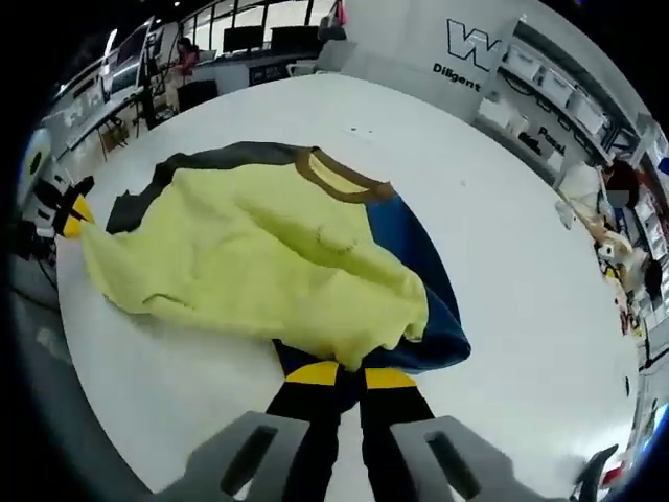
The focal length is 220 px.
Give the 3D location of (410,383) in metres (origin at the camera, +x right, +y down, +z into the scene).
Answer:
(0.027, 0.053, 0.083)

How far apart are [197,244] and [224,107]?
0.478 meters

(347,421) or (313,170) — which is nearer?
(347,421)

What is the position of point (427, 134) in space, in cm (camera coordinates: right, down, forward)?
(19.0, -30.6, 44.0)

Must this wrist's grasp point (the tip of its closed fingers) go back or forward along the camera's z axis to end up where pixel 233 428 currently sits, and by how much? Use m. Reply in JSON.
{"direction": "back", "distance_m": 0.080}

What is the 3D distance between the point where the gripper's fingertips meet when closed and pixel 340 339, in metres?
0.022

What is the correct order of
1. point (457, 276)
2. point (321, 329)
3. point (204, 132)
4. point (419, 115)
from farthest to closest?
point (419, 115) > point (204, 132) > point (457, 276) > point (321, 329)

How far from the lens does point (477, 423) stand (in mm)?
138

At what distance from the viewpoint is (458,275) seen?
8.78 inches

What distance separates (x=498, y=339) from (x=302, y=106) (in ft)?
1.879

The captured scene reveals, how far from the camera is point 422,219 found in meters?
0.261

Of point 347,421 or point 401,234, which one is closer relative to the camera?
point 347,421

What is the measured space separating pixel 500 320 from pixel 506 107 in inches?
80.64

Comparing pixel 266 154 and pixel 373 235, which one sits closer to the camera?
pixel 373 235

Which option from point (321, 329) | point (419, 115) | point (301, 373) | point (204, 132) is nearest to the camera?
point (301, 373)

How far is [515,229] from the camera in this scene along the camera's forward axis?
30.7 cm

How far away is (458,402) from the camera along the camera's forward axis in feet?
0.489

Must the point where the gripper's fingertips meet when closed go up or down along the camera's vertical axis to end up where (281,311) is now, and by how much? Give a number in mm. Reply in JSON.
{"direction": "up", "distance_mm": 24}

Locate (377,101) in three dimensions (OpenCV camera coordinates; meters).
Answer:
(0.090, -0.481, 0.530)

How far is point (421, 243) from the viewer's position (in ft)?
0.685

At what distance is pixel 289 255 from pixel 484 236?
0.265 m

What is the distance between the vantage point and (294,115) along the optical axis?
37.5cm

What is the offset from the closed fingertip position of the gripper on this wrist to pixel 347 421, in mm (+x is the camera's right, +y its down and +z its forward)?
(-11, 63, 4)

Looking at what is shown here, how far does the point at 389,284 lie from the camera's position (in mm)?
147

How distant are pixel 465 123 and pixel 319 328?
913 millimetres

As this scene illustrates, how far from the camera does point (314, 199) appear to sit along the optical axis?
0.226 meters

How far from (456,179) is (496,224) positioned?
0.108 m
